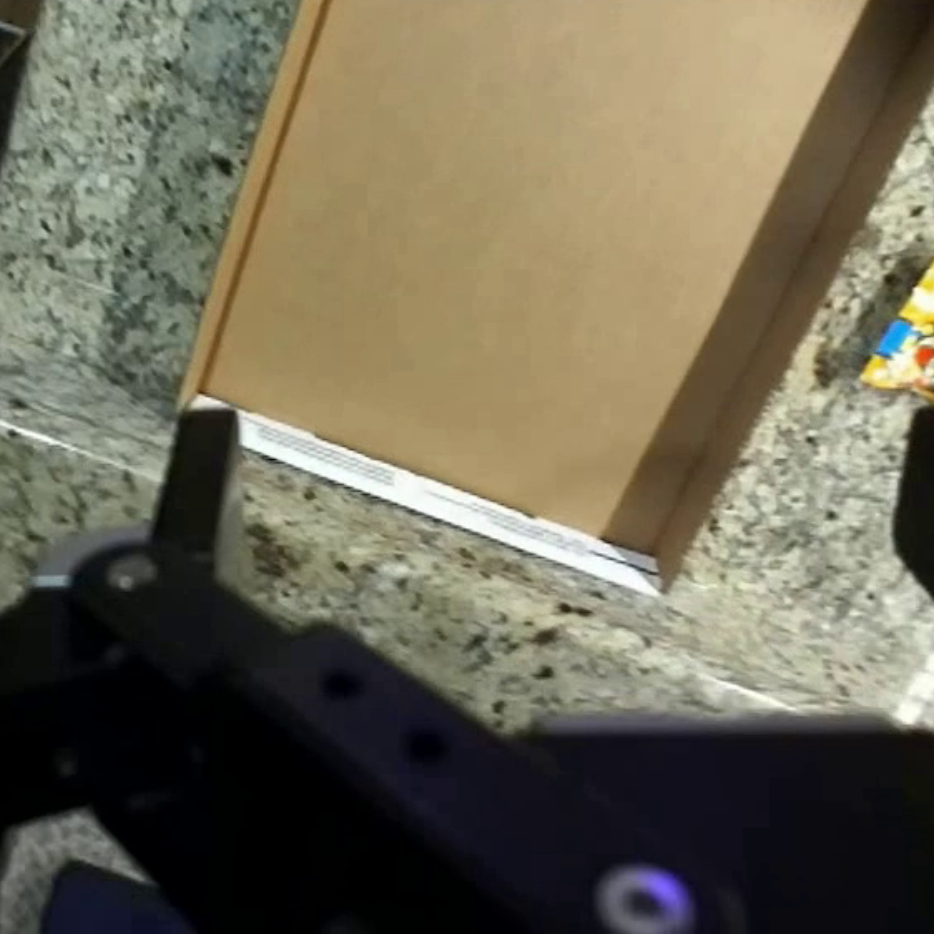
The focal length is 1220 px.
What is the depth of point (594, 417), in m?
0.754
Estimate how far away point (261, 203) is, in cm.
73.3
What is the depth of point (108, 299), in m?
0.771
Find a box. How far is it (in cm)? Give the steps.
Pixel: (620, 42)
Endpoints: (277, 75), (832, 277)
Size in the image = √((832 − 277)² + (277 − 75)²) = 591 px
Actual size ≈ 33.2 cm
Distance from the camera = focal length × actual size / size in the image = 1220 × 33.2 / 591 = 68.5 cm
